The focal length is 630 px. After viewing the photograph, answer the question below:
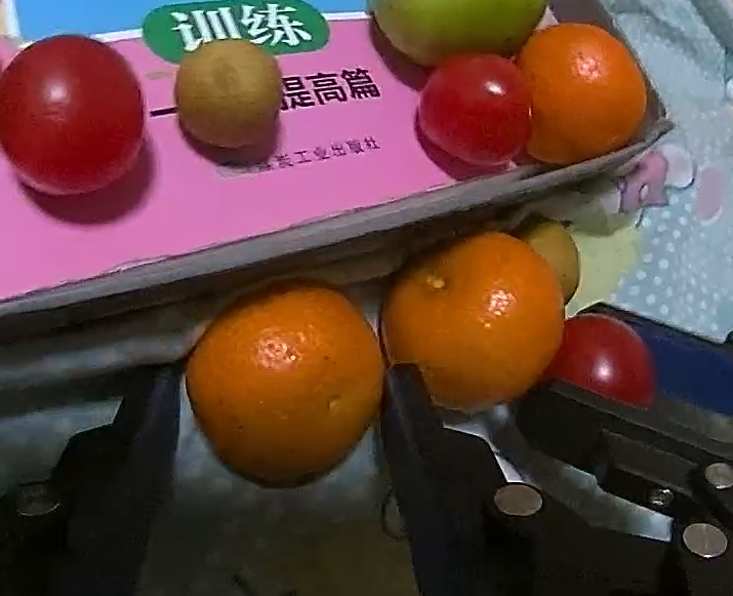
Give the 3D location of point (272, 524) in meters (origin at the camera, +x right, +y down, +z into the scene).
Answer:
(-0.018, 0.045, 0.119)

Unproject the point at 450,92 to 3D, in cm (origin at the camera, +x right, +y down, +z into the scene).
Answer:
(2.1, -4.8, 14.4)

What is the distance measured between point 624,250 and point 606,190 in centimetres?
2.7

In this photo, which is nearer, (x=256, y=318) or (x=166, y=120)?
(x=256, y=318)

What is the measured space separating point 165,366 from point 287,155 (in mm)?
58

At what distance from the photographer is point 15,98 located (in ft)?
0.300

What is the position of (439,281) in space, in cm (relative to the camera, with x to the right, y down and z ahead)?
(1.5, -0.3, 12.9)

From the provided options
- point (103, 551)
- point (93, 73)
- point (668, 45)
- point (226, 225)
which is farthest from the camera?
point (668, 45)

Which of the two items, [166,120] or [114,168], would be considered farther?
[166,120]

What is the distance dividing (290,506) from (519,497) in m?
0.054

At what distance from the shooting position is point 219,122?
0.391 ft

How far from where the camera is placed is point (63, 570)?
68mm

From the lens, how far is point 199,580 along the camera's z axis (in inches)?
4.27

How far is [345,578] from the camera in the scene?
12.3 centimetres

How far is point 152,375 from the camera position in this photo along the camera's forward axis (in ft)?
0.347

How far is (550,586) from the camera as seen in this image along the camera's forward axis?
69 mm

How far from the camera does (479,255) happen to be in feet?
0.427

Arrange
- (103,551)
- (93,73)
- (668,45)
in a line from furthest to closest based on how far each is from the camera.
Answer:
(668,45)
(93,73)
(103,551)

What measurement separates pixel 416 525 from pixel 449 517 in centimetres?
1.1

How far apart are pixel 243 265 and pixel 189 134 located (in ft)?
0.157

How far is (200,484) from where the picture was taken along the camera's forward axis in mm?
115

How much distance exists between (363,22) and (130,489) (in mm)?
139
